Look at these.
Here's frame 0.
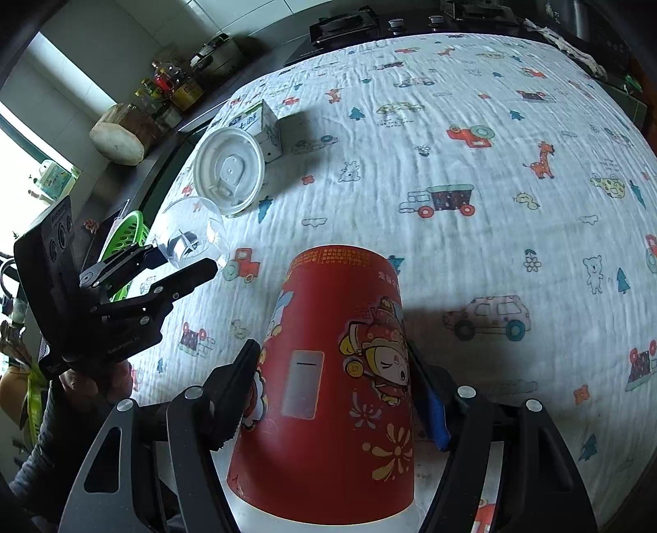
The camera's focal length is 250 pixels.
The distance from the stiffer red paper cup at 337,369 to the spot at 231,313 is 6 inches.
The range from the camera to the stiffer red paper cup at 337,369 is 3 inches.
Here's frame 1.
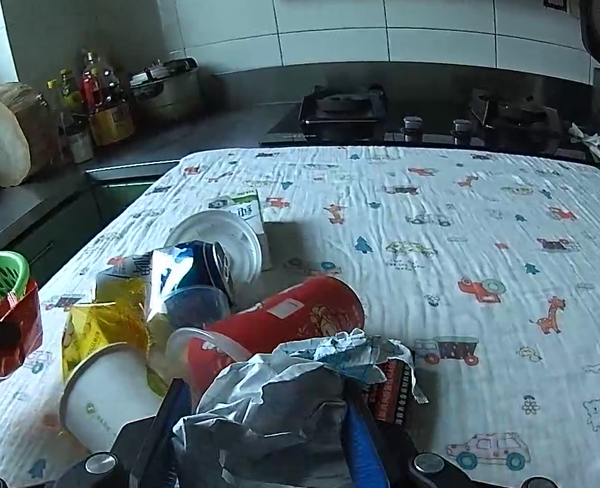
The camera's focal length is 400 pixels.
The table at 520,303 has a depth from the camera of 12 inches.
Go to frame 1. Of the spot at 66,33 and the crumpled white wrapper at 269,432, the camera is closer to the crumpled white wrapper at 269,432.
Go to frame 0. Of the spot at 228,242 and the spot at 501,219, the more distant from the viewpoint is the spot at 228,242.
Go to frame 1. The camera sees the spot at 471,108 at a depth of 38 inches.
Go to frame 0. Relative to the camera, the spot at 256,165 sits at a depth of 9 inches.
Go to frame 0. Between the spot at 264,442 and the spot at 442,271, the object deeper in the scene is the spot at 442,271.
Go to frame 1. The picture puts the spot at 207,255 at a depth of 12 inches.
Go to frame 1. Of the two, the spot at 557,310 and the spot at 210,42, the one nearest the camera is the spot at 557,310.
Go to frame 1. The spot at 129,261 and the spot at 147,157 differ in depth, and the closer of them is the spot at 129,261.
